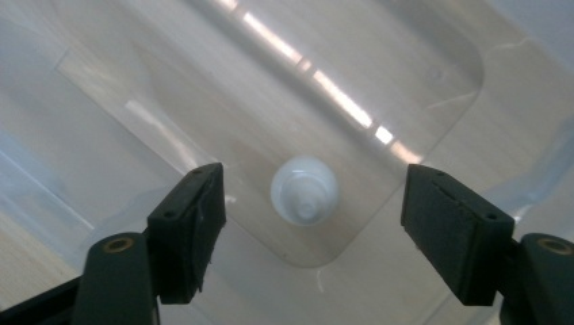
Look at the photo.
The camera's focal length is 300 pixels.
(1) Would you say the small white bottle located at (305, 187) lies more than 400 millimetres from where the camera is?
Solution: nope
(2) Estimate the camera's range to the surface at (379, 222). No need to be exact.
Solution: 18 centimetres
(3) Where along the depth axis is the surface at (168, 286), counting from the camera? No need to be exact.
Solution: 7 centimetres
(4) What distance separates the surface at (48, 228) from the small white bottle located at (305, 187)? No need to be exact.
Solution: 17 centimetres
